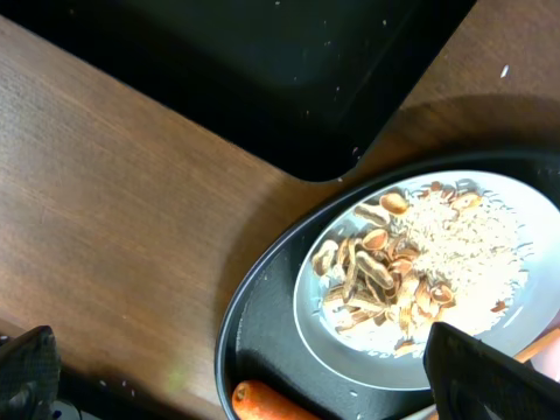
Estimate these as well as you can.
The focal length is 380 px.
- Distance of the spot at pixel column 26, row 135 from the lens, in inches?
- roughly 8.9 in
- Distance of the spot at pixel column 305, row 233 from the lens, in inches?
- roughly 10.2 in
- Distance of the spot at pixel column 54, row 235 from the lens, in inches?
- roughly 10.1 in
